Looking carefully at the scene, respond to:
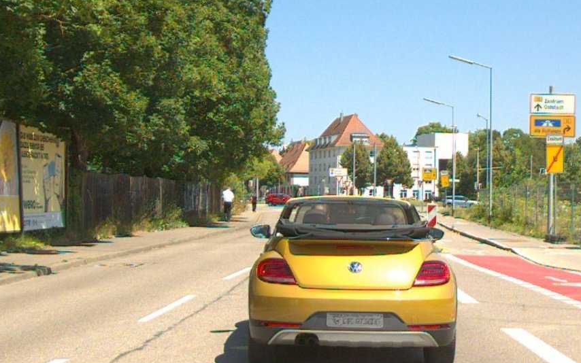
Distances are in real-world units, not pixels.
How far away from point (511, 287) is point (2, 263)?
10.8m

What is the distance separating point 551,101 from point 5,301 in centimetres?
2578

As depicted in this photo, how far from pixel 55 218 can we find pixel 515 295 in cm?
1643

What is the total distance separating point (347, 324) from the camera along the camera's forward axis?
8.37 meters

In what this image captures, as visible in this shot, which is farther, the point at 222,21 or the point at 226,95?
the point at 222,21

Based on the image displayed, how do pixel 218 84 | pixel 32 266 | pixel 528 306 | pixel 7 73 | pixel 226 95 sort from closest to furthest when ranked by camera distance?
pixel 528 306 → pixel 7 73 → pixel 32 266 → pixel 226 95 → pixel 218 84

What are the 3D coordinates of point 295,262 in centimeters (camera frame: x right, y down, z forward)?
(4, 61, 874)

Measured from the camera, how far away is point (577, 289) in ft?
61.9

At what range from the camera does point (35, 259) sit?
24860 mm

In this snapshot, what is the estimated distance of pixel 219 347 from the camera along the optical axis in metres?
11.1

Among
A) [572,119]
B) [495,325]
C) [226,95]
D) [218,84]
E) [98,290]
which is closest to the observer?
[495,325]

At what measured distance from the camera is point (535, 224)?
45.6 meters

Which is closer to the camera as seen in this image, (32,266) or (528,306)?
(528,306)

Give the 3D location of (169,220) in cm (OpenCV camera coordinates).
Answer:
(-471, 146, 4311)

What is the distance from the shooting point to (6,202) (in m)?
26.5

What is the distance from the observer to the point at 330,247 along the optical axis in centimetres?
849

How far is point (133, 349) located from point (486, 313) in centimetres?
551

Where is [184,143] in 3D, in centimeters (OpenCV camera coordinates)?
(-395, -136, 4133)

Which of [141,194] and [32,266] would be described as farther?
[141,194]

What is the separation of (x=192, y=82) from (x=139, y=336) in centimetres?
2549

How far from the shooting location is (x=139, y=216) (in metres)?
39.3

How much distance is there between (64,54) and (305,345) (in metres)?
22.4

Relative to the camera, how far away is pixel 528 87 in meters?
38.1
